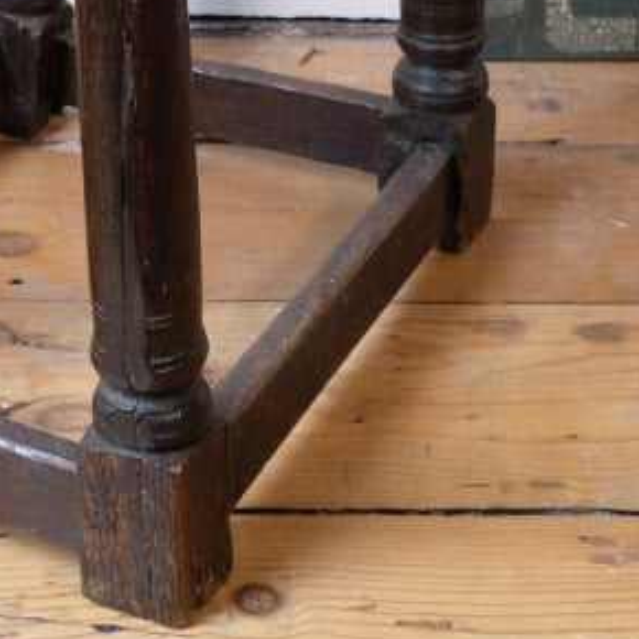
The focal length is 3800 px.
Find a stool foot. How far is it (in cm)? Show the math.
Location: (155, 527)
Edge pixels: (155, 622), (157, 450)
Apparent span = sqrt((157 - 155)^2 + (622 - 450)^2) = 172 px
Physical span ≈ 7.8 cm
Depth = focal length * physical span / apparent span = 3800 * 7.8 / 172 = 172.3 cm
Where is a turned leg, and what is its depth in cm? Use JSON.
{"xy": [144, 177], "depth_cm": 169.2}
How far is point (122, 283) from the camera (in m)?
1.702
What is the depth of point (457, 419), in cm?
189.1
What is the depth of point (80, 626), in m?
1.723
